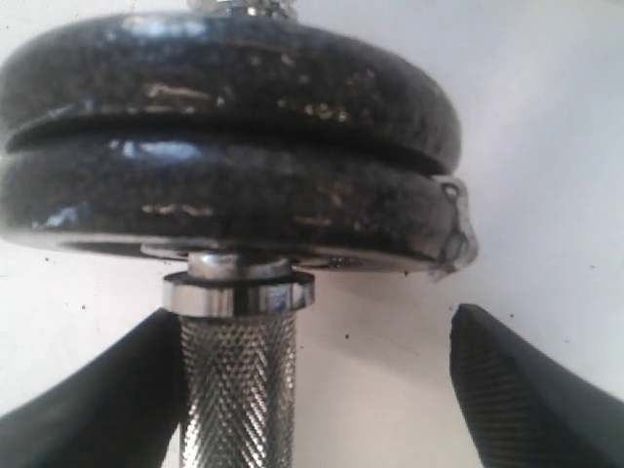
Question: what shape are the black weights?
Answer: round, thick discs

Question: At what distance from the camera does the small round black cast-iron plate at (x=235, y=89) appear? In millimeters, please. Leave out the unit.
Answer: 58

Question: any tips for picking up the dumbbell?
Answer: Grip it firmly on the knurled handle, and expect it to be heavy on the weighted end.

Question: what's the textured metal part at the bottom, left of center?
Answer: knurled dumbbell handle

